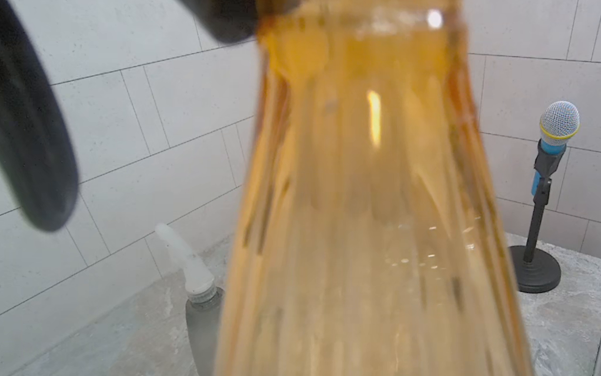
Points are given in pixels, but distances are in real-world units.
Query: Measure how far pixel 92,316 and pixel 555,32 are from each other. A rough figure will do.
Result: 866 millimetres
Query: Is pixel 0,275 more distant from the camera than 300 millimetres? (yes/no)
Result: Yes
Query: how far is pixel 0,275 from pixel 126,66 in real life
A rough figure will do.
Result: 328 millimetres
Query: Report the depth value at pixel 67,36. A rough figure will do.
Result: 635 millimetres
Query: Length of the straight line joining pixel 67,36 and pixel 130,156? A rough figure will do.
Result: 169 millimetres
